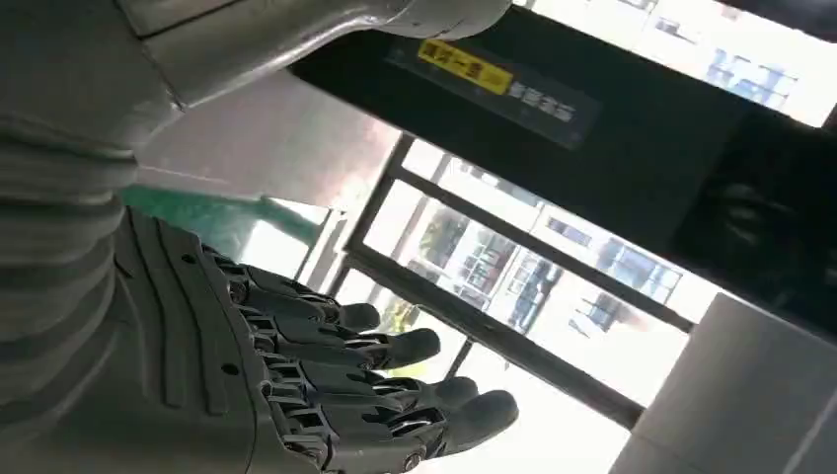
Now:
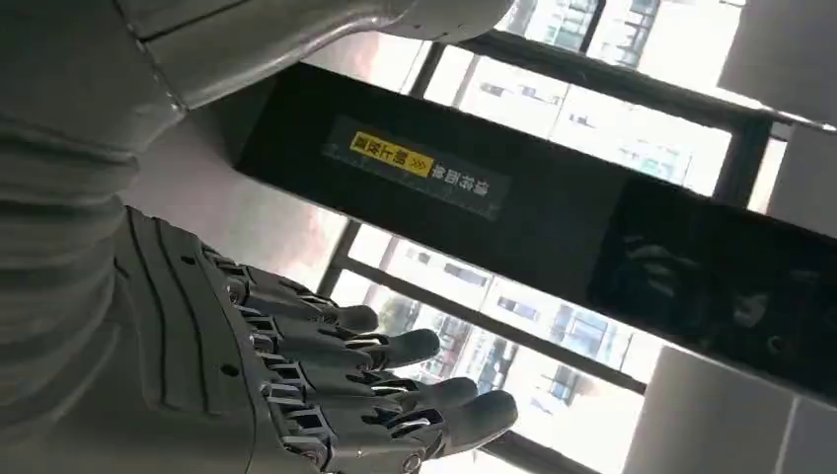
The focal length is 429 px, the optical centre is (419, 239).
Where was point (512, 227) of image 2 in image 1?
[595, 162]
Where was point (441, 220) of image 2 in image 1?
[514, 147]
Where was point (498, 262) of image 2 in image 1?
[574, 199]
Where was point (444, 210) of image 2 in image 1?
[519, 136]
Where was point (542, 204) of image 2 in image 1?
[634, 138]
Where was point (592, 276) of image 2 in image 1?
[679, 227]
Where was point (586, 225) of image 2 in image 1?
[684, 166]
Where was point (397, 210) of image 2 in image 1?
[465, 132]
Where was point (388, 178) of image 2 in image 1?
[458, 93]
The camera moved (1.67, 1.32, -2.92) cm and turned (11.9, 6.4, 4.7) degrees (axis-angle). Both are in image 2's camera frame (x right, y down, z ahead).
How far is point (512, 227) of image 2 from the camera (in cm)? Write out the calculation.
Match in image 1: (595, 162)
Lens distortion: small
Corrected for the turn = (595, 162) rotated by (-11.9, -6.4, -4.7) degrees = (536, 242)
Disparity in x = 536 - 512 = 24 px
Pixels from centre = 536 - 419 = 117 px
Depth = (focal length × move right - pixels from centre × move ahead) / disparity = (429 × 1.67 - 117 × (-2.92)) / 24 = (716.43 - (-341.64)) / 24 = 1058.07 / 24 = 44.1 cm
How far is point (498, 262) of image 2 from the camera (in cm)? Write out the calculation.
Match in image 1: (574, 199)
Lens distortion: small
Corrected for the turn = (574, 199) rotated by (-11.9, -6.4, -4.7) degrees = (522, 278)
Disparity in x = 522 - 498 = 24 px
Pixels from centre = 522 - 419 = 103 px
Depth = (focal length × move right - pixels from centre × move ahead) / disparity = (429 × 1.67 - 103 × (-2.92)) / 24 = (716.43 - (-300.76)) / 24 = 1017.19 / 24 = 42.4 cm
